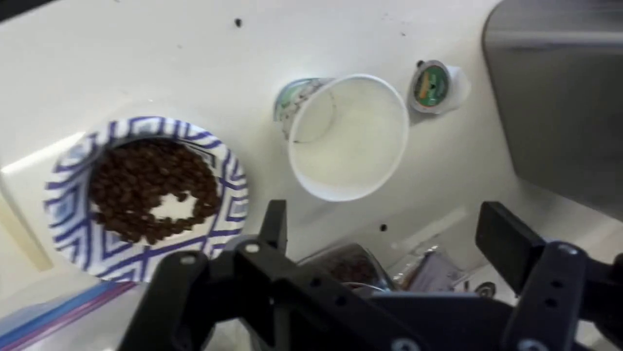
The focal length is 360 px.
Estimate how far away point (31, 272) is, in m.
0.31
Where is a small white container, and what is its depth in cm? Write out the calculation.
Position in the image: (457, 88)
Edges: (411, 80), (466, 98)
Size in the image = sqrt((466 - 411)^2 + (98 - 80)^2) = 58 px
Real size: about 5.4 cm
Depth = focal length * real size / size in the image = 360 * 5.4 / 58 = 33.5 cm
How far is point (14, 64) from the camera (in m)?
0.26
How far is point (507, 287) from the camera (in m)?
0.54
